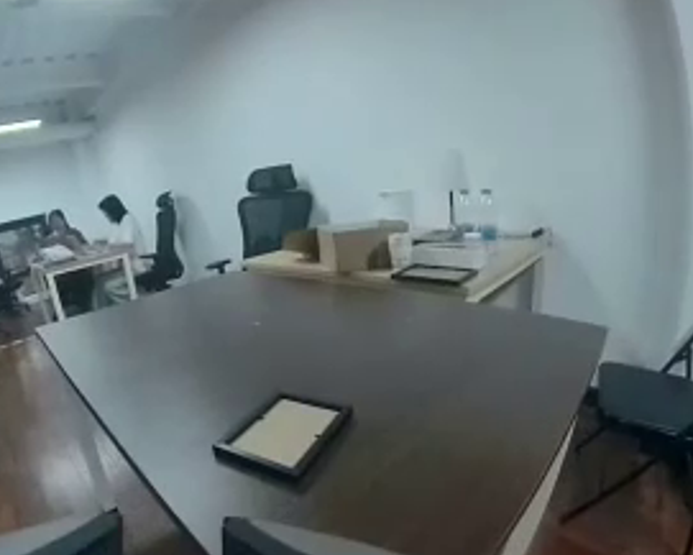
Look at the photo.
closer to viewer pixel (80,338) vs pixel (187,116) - Pixel (80,338).
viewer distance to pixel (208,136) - 271 centimeters.
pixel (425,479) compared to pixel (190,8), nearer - Pixel (425,479).
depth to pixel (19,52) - 250 centimeters.
